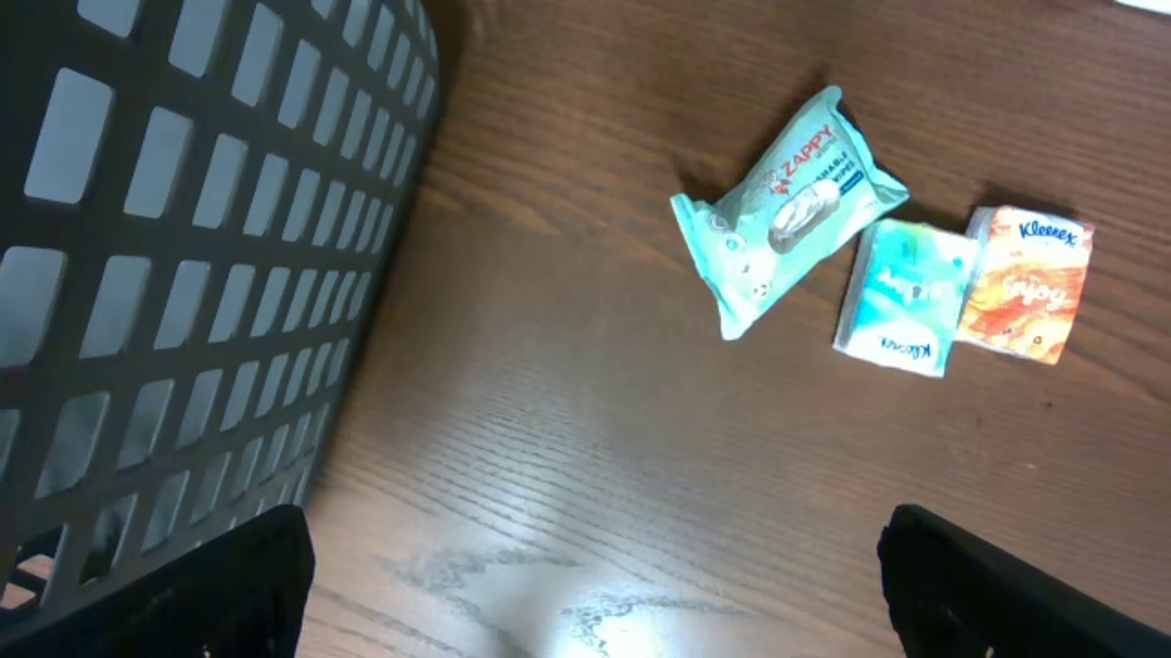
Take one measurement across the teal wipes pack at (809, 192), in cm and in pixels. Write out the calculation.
Physical size ~ 10.4 cm
Edge pixels: (699, 272), (870, 149)
Apparent size = sqrt((870 - 699)**2 + (272 - 149)**2) = 211 px
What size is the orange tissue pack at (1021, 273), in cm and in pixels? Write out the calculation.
Physical size ~ 7.1 cm
Edge pixels: (1002, 350), (1037, 212)
Apparent size = sqrt((1037 - 1002)**2 + (350 - 212)**2) = 142 px
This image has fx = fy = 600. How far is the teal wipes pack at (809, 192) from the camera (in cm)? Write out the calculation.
Depth = focal length * physical size / apparent size = 600 * 10.4 / 211 = 29.6 cm
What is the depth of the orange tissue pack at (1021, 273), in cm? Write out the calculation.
Depth = focal length * physical size / apparent size = 600 * 7.1 / 142 = 30.0 cm
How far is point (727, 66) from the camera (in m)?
0.334
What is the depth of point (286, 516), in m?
0.093
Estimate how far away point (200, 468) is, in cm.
20.4
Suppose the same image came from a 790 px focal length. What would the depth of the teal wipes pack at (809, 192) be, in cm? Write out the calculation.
Depth = focal length * physical size / apparent size = 790 * 10.4 / 211 = 38.9 cm
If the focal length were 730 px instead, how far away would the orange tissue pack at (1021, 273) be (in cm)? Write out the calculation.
Depth = focal length * physical size / apparent size = 730 * 7.1 / 142 = 36.5 cm
